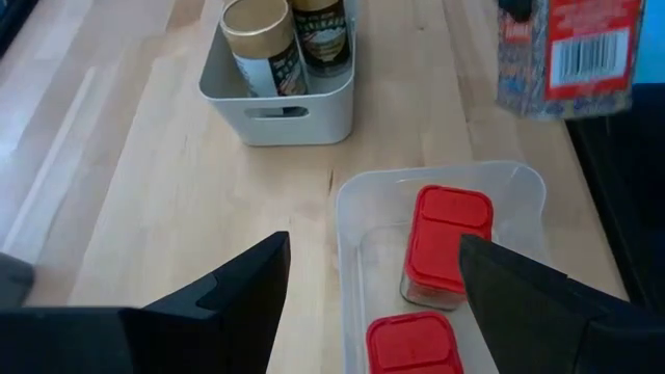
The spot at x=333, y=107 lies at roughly 286 millimeters from the camera.
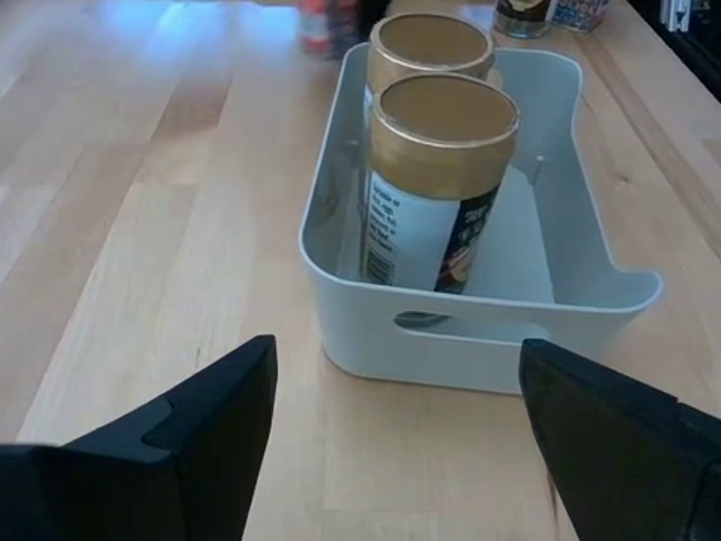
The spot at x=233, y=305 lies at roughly 268 millimeters from the camera.
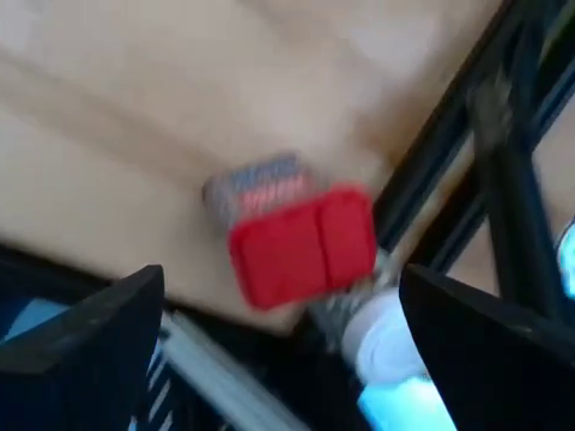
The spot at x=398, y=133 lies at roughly 260 millimeters from the camera.
